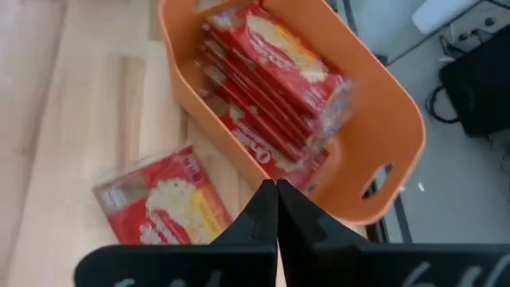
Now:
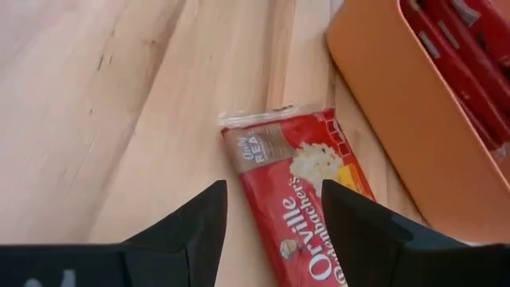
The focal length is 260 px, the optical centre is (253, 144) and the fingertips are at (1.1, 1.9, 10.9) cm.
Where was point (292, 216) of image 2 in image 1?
[149, 236]
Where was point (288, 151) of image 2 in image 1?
[143, 192]
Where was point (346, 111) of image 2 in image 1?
[198, 142]
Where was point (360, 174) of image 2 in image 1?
[212, 192]
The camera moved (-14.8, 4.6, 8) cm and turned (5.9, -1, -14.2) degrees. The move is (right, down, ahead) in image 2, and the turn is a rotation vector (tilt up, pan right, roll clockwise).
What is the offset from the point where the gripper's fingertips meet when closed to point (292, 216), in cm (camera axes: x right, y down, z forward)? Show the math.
Match in image 1: (149, 236)
Lens distortion: small
Corrected for the turn = (149, 236) rotated by (-5.9, 1, 14.2) degrees = (127, 237)
Disparity in x = 127 - 292 = -165 px
Pixels from centre = 127 - 253 = -126 px
Depth = (focal length * move right - pixels from centre * move ahead) / disparity = (260 * (-14.8) - (-126) * 8) / (-165) = (-3848 - (-1008)) / (-165) = -2840 / (-165) = 17.2 cm
Right of the camera = (x - centre x) * depth / focal length = (292 - 253) * 17.2 / 260 = 2.6 cm
Down from the camera = (y - centre y) * depth / focal length = (216 - 144) * 17.2 / 260 = 4.8 cm
Offset = (right, down, depth) - fingertips = (2.6, 4.8, 17.2) - (1.1, 1.9, 10.9) = (1.5, 2.9, 6.3) cm
Would closing now pinch that exact spot? no
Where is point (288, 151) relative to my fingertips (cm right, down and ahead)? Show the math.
Match in image 1: (143, 192)
Lens distortion: small
Corrected for the turn = (143, 192) rotated by (-5.9, 1, 14.2) degrees = (134, 191)
Disparity in x = 134 - 288 = -154 px
Pixels from centre = 134 - 253 = -119 px
Depth = (focal length * move right - pixels from centre * move ahead) / disparity = (260 * (-14.8) - (-119) * 8) / (-154) = (-3848 - (-952)) / (-154) = -2896 / (-154) = 18.8 cm
Right of the camera = (x - centre x) * depth / focal length = (288 - 253) * 18.8 / 260 = 2.5 cm
Down from the camera = (y - centre y) * depth / focal length = (151 - 144) * 18.8 / 260 = 0.5 cm
Offset = (right, down, depth) - fingertips = (2.5, 0.5, 18.8) - (1.1, 1.9, 10.9) = (1.4, -1.4, 7.9) cm
Would closing now pinch that exact spot? no
